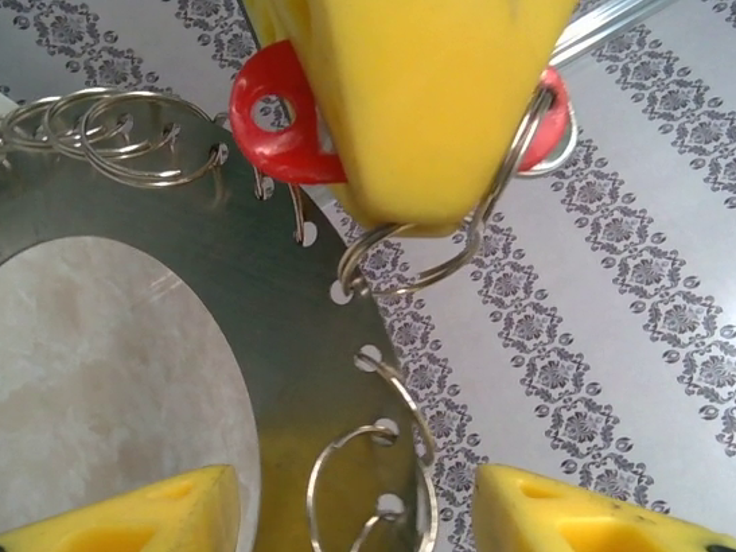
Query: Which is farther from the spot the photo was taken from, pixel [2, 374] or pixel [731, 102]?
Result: pixel [731, 102]
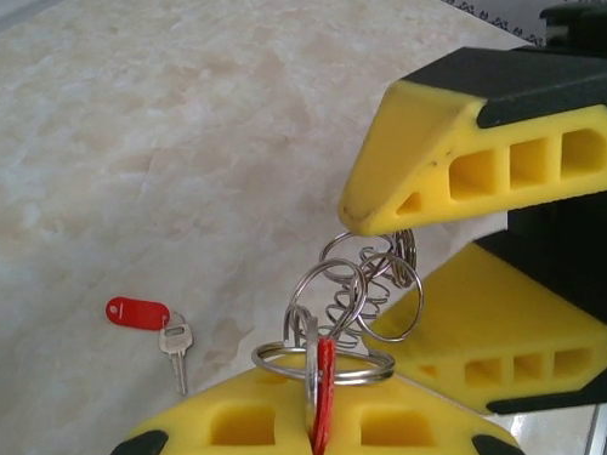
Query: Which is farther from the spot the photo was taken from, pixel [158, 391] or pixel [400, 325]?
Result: pixel [158, 391]
